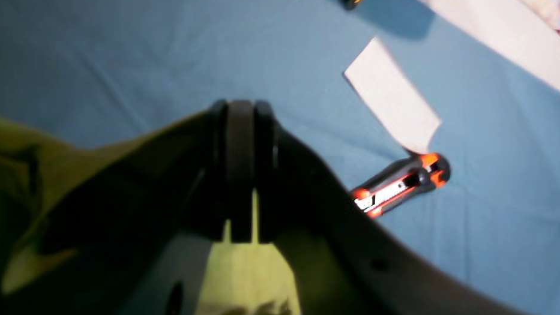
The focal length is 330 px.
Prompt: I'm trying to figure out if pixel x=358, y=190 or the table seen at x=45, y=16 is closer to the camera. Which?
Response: table seen at x=45, y=16

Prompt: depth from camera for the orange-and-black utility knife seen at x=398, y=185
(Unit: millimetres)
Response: 356

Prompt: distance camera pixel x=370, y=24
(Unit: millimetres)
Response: 398

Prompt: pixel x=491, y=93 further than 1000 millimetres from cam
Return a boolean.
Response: false

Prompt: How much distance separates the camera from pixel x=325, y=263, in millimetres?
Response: 67

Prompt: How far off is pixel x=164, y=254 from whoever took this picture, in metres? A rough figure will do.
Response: 0.06

